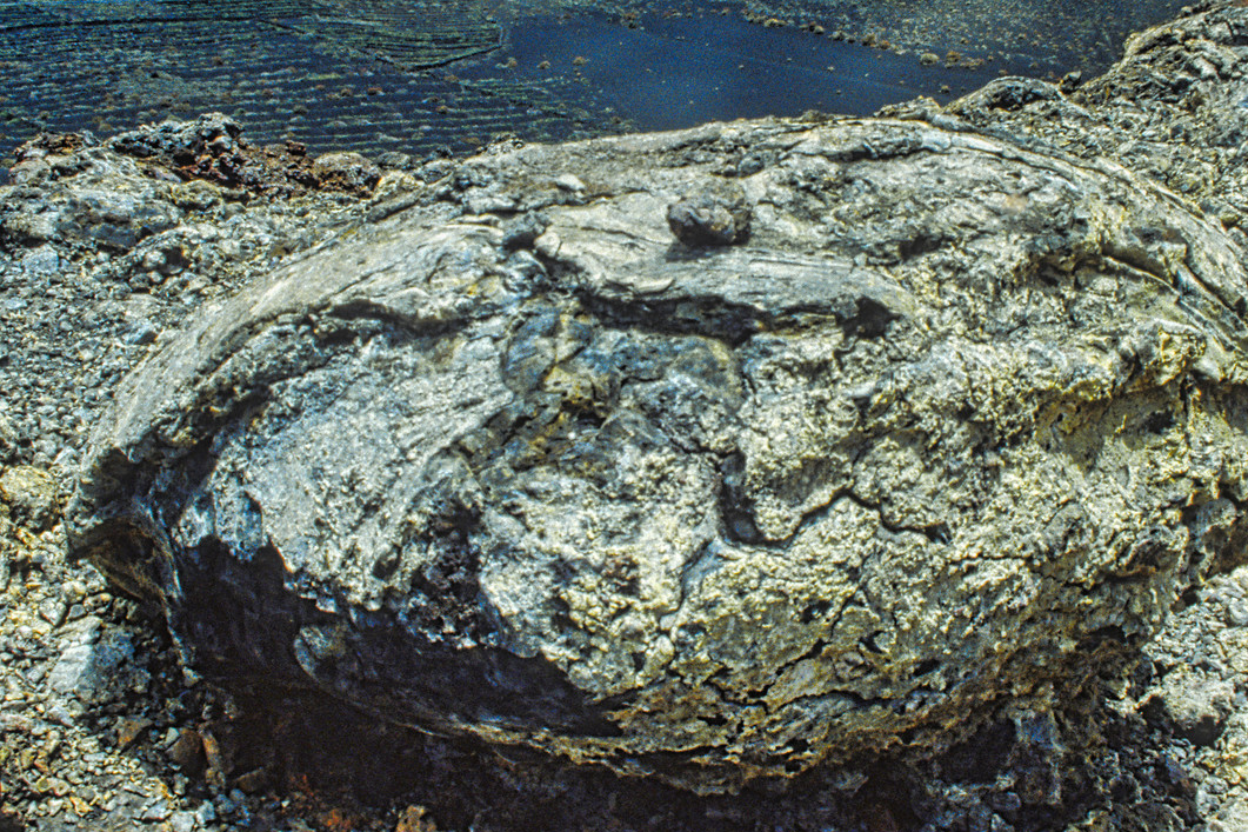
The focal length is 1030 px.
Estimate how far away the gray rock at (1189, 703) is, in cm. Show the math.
Edges: (1150, 693), (1221, 731)
Actual span ≈ 22.6 cm
Span in the image = √((1221 - 1150)² + (731 - 693)²) = 81 px
Distance = focal length · actual span / span in the image = 1030 · 22.6 / 81 = 287.4 cm
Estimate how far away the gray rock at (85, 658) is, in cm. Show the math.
Edges: (120, 626), (79, 703)
Actual span ≈ 23.7 cm
Span in the image = √((120 - 79)² + (703 - 626)²) = 87 px
Distance = focal length · actual span / span in the image = 1030 · 23.7 / 87 = 280.6 cm
